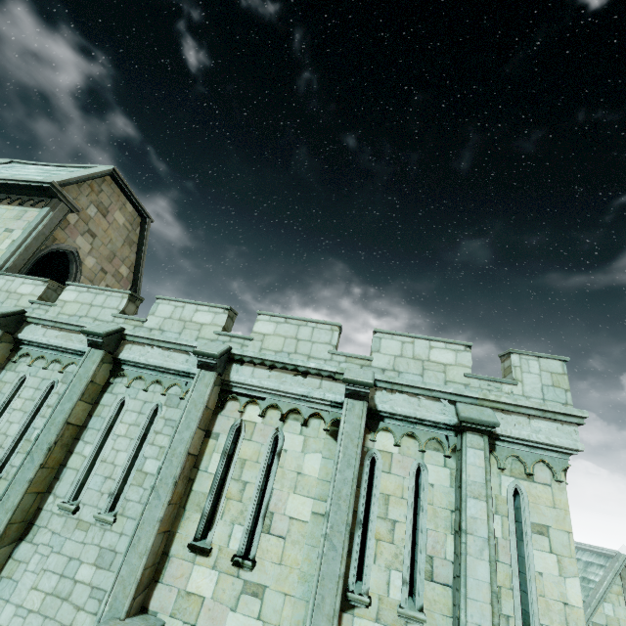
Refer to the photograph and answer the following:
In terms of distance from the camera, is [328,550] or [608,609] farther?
[608,609]

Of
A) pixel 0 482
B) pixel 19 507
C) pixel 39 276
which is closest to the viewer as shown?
pixel 19 507

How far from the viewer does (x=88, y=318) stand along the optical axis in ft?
30.2

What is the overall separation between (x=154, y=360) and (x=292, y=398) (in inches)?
152

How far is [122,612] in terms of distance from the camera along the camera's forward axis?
552 centimetres

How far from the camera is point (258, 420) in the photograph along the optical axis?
7535 mm

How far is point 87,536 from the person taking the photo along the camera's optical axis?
6656 millimetres

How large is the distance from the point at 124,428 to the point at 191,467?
6.85ft

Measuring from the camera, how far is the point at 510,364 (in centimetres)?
748

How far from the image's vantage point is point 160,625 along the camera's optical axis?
18.6ft

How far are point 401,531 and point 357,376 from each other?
10.2ft

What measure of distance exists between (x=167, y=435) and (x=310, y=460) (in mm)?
3502

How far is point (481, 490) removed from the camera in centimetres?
614

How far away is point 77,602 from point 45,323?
6.95 m

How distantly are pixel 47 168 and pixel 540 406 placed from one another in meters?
20.4

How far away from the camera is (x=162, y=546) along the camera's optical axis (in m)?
6.40

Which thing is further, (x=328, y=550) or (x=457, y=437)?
(x=457, y=437)

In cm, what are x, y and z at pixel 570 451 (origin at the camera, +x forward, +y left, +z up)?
(644, -530, -285)

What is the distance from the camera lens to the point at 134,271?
54.7 ft

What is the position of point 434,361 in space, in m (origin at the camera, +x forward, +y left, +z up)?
(7.60, -2.96, -1.18)

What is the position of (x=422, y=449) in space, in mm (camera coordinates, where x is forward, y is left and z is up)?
(6801, -2370, -2965)

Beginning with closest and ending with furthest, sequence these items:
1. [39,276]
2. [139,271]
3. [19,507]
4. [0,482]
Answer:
[19,507] → [0,482] → [139,271] → [39,276]

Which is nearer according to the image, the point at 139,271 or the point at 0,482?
the point at 0,482
